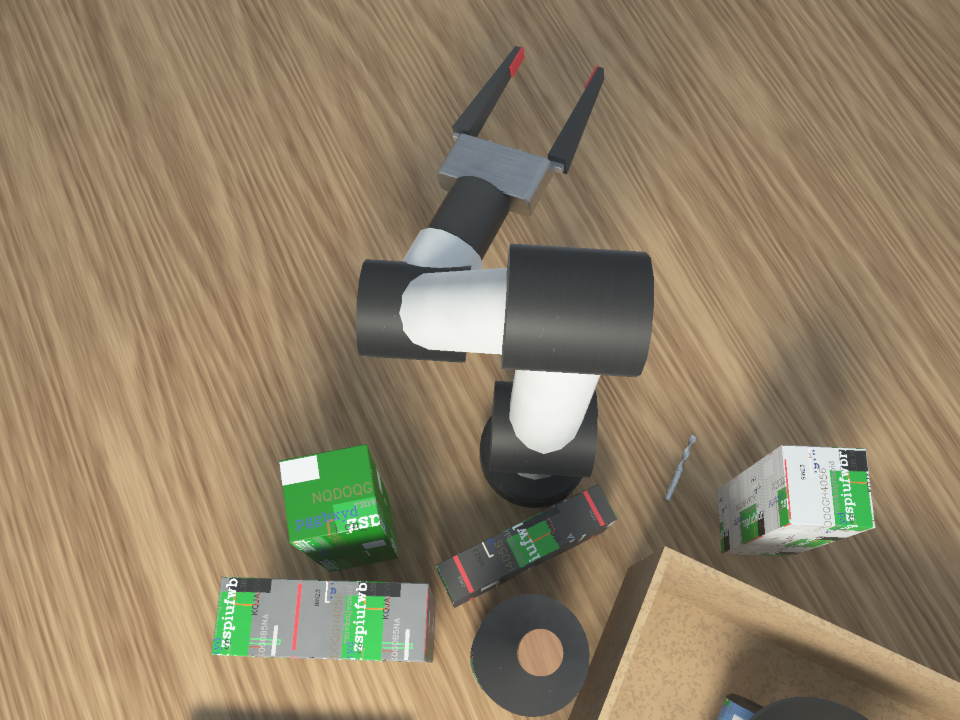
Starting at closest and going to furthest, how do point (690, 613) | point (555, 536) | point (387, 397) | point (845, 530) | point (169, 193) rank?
point (845, 530)
point (555, 536)
point (690, 613)
point (387, 397)
point (169, 193)

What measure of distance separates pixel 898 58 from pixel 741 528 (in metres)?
0.70

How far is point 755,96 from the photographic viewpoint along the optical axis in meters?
1.10

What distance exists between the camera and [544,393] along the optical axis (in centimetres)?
66.5

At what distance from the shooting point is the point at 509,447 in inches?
30.99

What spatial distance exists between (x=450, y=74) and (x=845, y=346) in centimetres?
59.5

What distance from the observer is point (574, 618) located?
2.118ft

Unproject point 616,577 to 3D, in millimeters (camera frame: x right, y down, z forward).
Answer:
(143, 228, 888)

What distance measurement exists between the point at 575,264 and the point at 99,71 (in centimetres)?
81.9

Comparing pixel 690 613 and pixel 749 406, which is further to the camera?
pixel 749 406

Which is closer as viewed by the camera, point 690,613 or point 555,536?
point 555,536

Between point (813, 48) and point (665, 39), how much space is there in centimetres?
19.8

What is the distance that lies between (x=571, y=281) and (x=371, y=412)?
1.424 feet

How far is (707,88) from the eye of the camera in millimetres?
1103

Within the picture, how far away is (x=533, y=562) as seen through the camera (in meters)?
0.82

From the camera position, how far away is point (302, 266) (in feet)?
3.29

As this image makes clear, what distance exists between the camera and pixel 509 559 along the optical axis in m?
0.81

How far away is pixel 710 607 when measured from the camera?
845mm

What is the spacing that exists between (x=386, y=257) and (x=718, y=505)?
1.550ft

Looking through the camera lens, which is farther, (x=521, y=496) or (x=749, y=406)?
(x=749, y=406)

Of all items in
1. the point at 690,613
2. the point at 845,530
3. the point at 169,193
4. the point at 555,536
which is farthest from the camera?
the point at 169,193

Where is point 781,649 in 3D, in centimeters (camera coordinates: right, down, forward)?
(30.8, 29.5, 86.4)

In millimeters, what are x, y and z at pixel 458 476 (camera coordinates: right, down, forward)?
(-23, 127, 921)
